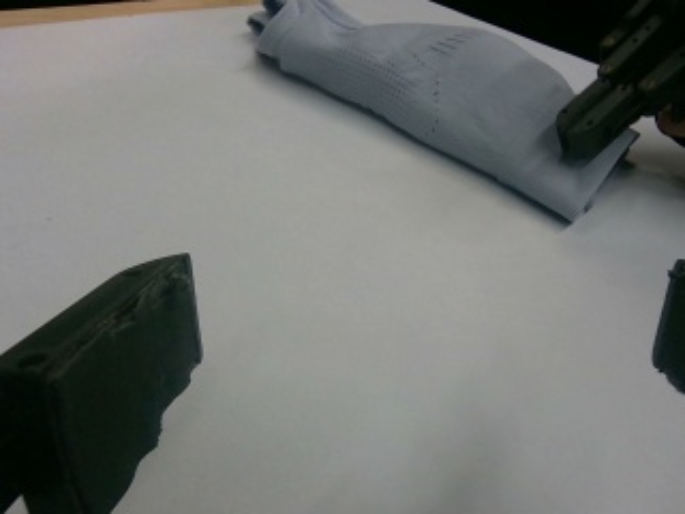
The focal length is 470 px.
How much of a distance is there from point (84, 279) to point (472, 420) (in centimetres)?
15.7

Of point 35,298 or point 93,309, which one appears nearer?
point 93,309

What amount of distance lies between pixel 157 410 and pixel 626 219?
0.292 metres

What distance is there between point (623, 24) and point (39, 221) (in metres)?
0.330

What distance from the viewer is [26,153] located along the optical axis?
247mm

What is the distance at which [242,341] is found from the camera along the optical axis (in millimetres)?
177

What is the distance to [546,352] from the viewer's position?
18.9 cm

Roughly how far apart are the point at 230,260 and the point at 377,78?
17.6 cm

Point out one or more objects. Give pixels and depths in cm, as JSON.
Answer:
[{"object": "cloth", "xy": [444, 97], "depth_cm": 29.2}]

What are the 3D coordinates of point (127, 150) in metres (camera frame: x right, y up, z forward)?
(-0.115, 0.057, 0.261)

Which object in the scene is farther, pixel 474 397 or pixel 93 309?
pixel 474 397

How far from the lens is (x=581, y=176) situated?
26.2cm

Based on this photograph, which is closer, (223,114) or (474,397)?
(474,397)

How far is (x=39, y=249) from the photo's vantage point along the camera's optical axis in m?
0.199

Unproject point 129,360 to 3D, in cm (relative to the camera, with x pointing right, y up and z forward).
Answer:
(-3.2, -1.6, 7.2)

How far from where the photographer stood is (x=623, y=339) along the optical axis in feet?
0.655

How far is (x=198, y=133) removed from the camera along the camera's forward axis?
285mm

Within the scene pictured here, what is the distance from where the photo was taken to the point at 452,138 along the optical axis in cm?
28.8
